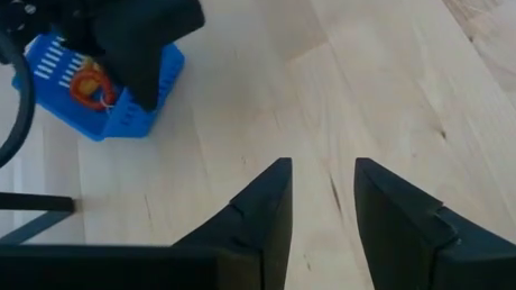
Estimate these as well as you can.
The approach depth from the fingertips to the blue basket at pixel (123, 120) is about 0.206 meters.
The TCP must translate sideways to align with the blue basket, by 0.159 meters left.
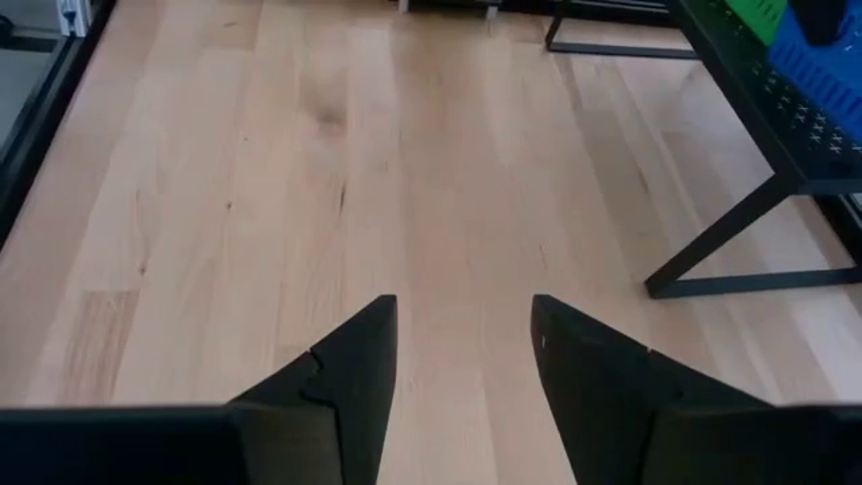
The approach depth from the fingertips to the blue basket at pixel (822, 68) is about 0.159 meters.
The TCP must translate sideways to align with the blue basket, by 0.203 meters right.
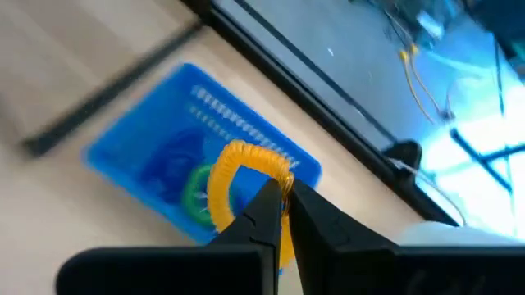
The approach depth from the fingertips to the blue basket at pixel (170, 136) is about 0.136 meters.
The TCP must translate sideways to align with the blue basket, by 0.094 meters left.
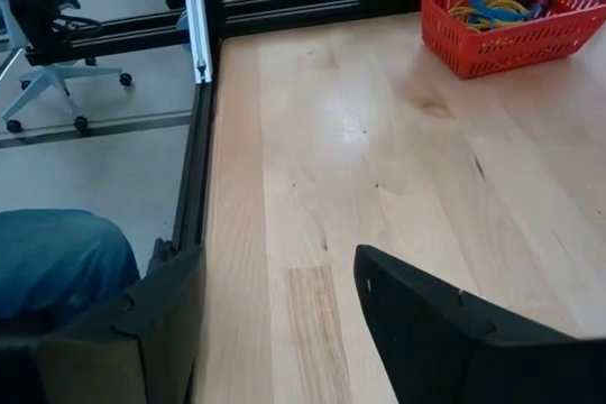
The approach depth from the fingertips to the red basket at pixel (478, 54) is about 0.285 meters.
The TCP must translate sideways to align with the red basket, by 0.211 meters right.
